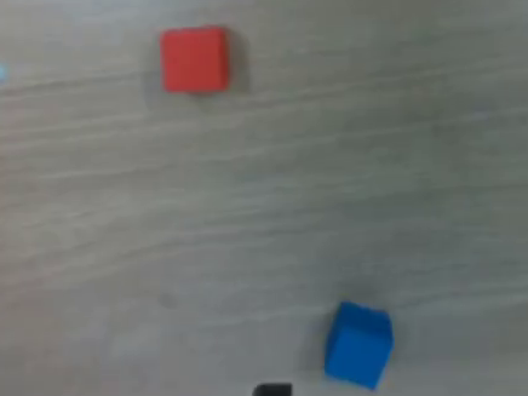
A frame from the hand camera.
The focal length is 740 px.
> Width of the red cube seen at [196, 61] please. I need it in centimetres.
~2.7 centimetres
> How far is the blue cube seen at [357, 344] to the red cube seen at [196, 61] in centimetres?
~14.3 centimetres
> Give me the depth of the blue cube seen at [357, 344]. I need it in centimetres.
~33.2 centimetres
